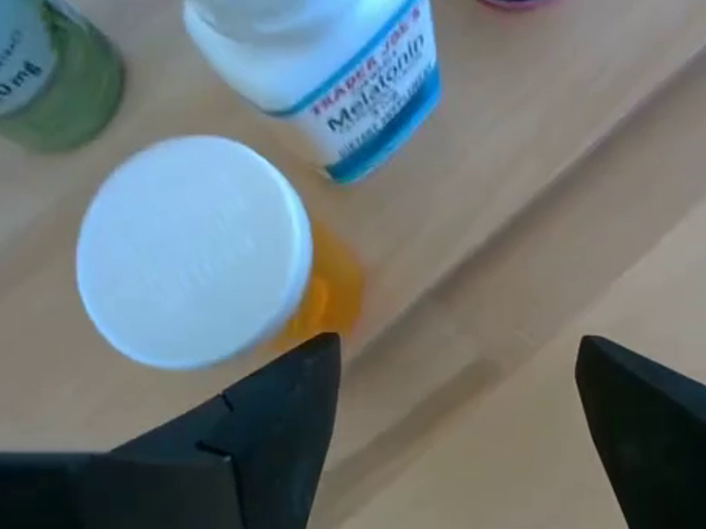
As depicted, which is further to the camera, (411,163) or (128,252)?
(411,163)

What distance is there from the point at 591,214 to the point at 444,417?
0.317 ft

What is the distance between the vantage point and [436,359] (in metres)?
0.193

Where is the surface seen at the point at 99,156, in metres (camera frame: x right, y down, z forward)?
(-0.084, -0.036, 0.181)

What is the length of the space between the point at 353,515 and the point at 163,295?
135 mm

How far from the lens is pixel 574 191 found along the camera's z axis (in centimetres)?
18.9

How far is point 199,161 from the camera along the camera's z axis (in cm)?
9.8

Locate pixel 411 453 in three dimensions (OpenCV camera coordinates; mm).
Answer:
(23, 72, 189)

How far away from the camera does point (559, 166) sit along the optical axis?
0.490 feet

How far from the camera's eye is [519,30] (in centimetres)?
15.7

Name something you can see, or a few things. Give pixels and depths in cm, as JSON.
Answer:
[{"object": "white cap", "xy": [200, 255], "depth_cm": 9.6}]

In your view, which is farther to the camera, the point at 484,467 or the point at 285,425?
the point at 484,467

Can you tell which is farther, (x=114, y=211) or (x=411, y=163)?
(x=411, y=163)

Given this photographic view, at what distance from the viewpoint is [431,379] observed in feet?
0.629

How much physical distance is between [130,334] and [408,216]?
87 millimetres

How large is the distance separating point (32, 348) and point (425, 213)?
5.34 inches

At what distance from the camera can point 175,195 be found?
3.90 inches

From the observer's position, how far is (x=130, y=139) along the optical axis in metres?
0.179
